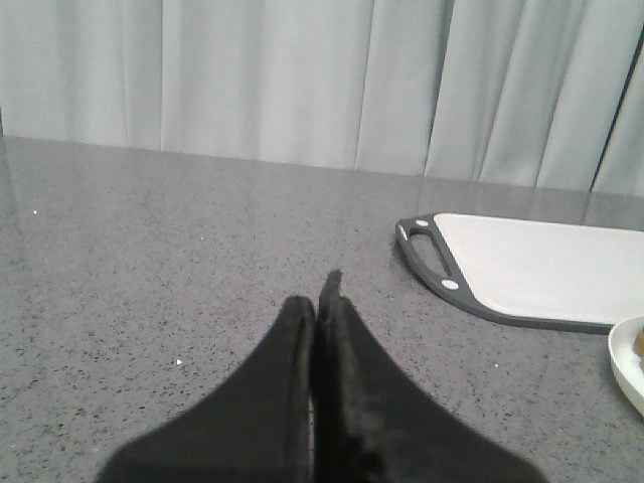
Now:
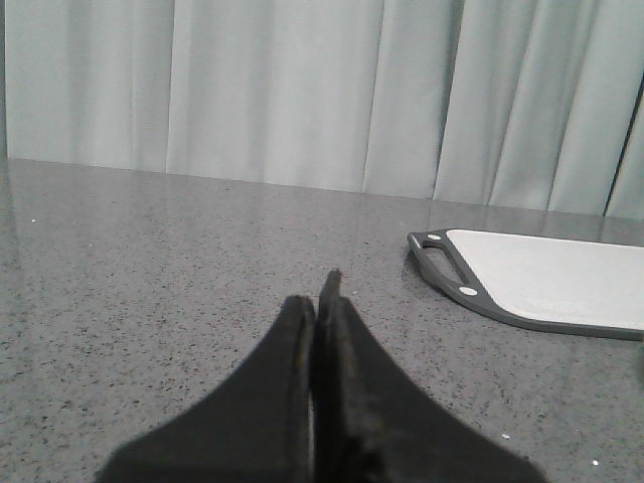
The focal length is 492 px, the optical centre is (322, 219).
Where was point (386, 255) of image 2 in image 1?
[375, 243]
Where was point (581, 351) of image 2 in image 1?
[550, 347]
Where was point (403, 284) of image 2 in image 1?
[389, 276]
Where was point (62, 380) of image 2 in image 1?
[74, 387]
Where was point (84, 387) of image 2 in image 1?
[94, 394]
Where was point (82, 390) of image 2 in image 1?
[92, 397]
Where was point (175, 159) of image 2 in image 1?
[170, 137]
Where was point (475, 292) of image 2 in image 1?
[456, 285]
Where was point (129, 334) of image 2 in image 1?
[133, 338]
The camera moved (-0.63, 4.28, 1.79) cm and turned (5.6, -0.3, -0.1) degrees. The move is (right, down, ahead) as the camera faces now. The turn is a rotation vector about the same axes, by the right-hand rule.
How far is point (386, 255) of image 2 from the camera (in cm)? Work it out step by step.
In image 1: (375, 243)
Lens distortion: small
With the camera's turn undone = (375, 243) rotated by (-5.6, 0.3, 0.1) degrees = (378, 292)
Disparity in y = 292 - 255 = 37 px
Pixels from centre = 292 - 219 = 73 px
Depth = (focal length * move down - pixels from centre * move ahead) / disparity = (492 * 4.28 - 73 * 1.79) / 37 = (2105.76 - 130.67) / 37 = 1975.09 / 37 = 53.4 cm
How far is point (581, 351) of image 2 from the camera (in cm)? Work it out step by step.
In image 1: (550, 347)
Lens distortion: small
With the camera's turn undone = (550, 347) rotated by (-5.6, 0.3, 0.1) degrees = (560, 401)
Disparity in y = 401 - 351 = 50 px
Pixels from centre = 401 - 219 = 182 px
Depth = (focal length * move down - pixels from centre * move ahead) / disparity = (492 * 4.28 - 182 * 1.79) / 50 = (2105.76 - 325.78) / 50 = 1779.98 / 50 = 35.6 cm
